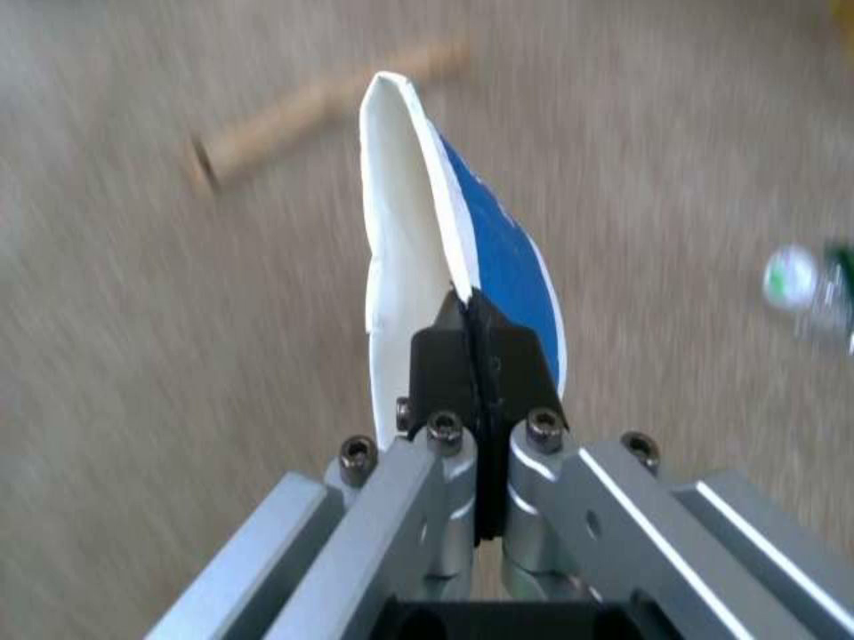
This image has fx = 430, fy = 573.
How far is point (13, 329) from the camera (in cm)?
24.9
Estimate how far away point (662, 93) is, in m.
0.44
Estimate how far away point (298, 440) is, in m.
0.26
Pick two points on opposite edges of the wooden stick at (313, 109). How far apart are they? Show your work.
Physical span: about 23.4 cm
Edge pixels: (190, 170), (448, 44)
Apparent span = sqrt((448 - 190)^2 + (170 - 44)^2) = 287 px
